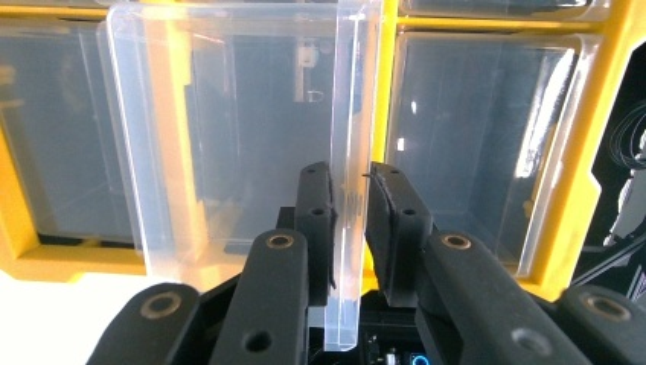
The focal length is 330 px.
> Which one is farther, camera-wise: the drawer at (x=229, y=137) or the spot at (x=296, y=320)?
the drawer at (x=229, y=137)
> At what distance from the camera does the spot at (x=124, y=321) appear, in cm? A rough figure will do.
5cm
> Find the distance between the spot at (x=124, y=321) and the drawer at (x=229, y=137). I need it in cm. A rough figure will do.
12cm
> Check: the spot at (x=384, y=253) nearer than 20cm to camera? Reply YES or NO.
YES
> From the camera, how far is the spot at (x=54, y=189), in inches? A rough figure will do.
7in
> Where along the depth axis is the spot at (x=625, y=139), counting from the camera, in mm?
1269mm
